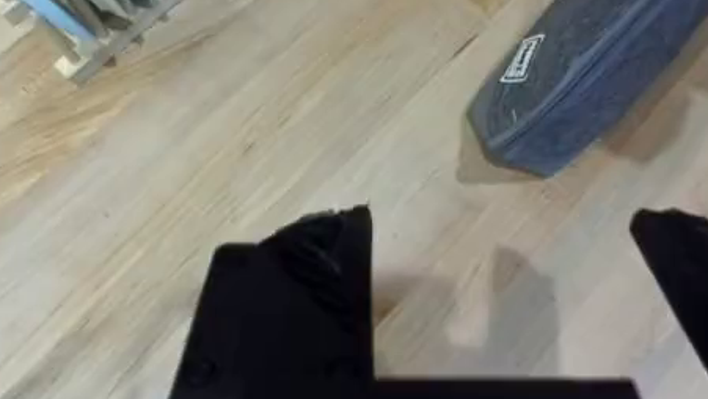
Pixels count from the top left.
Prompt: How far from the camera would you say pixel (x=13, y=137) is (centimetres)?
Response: 38.9 centimetres.

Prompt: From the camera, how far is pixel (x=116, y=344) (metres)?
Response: 0.362 metres.

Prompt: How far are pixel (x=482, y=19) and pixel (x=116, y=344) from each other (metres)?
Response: 0.340 metres.

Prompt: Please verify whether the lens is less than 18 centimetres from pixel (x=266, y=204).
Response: No.

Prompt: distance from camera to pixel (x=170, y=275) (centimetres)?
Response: 37.3 centimetres.

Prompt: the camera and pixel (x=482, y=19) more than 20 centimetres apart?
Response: Yes.

